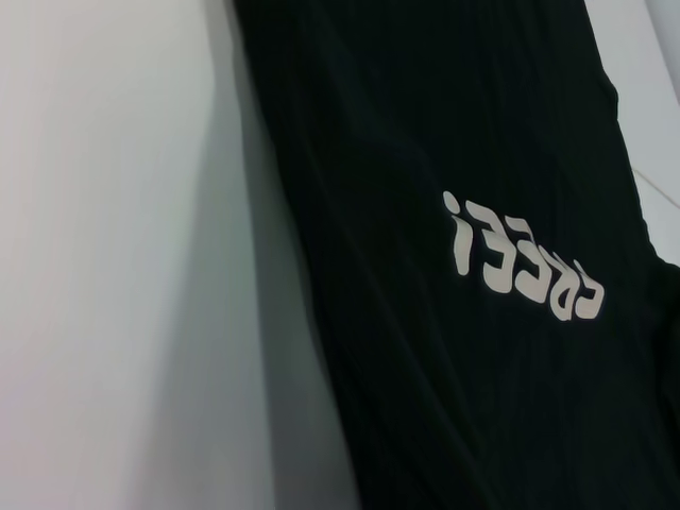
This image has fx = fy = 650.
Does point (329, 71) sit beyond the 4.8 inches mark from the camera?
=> Yes.
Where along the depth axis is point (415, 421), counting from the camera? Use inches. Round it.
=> 9 inches.
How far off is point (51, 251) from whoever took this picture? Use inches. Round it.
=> 7 inches.
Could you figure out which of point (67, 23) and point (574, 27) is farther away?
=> Point (574, 27).
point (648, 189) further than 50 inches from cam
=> No.
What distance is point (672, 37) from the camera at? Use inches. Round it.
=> 38 inches.
